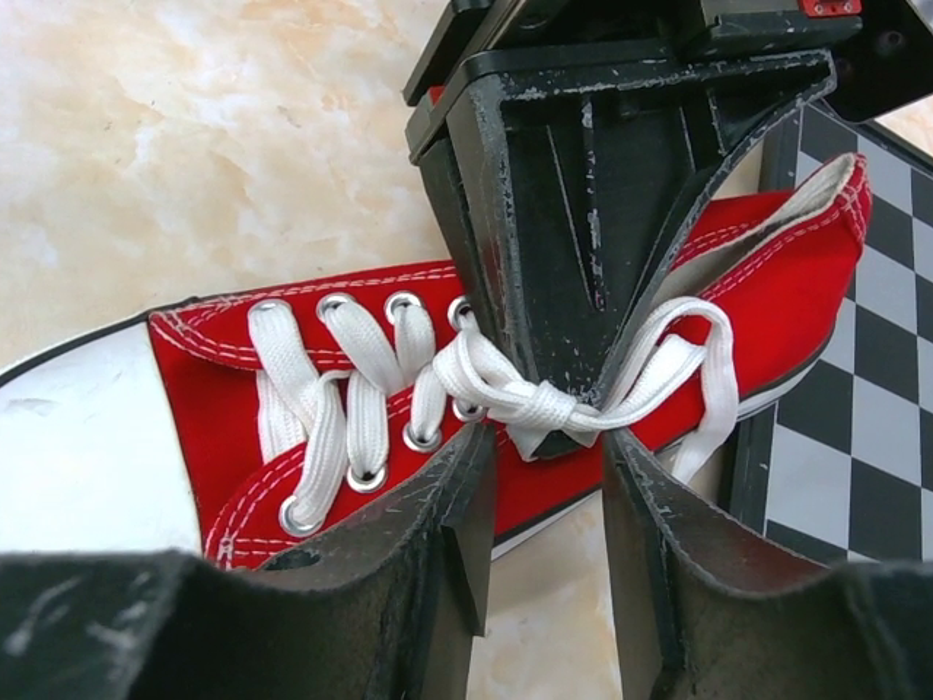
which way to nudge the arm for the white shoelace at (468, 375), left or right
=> Easy: left.
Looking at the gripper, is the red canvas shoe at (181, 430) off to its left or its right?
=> My answer: left.
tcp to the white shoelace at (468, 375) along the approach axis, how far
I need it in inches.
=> The white shoelace at (468, 375): 0.3 inches.
